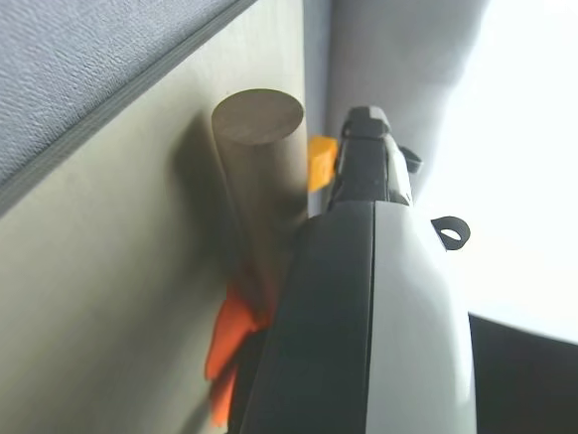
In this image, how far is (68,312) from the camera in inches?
2.74

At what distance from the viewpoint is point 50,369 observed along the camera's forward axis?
0.225ft

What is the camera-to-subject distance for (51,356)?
6.8 centimetres

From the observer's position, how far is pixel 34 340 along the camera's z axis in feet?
0.21

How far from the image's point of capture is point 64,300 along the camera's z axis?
6.8 centimetres

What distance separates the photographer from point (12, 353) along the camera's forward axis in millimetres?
60

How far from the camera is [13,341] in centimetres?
6.0
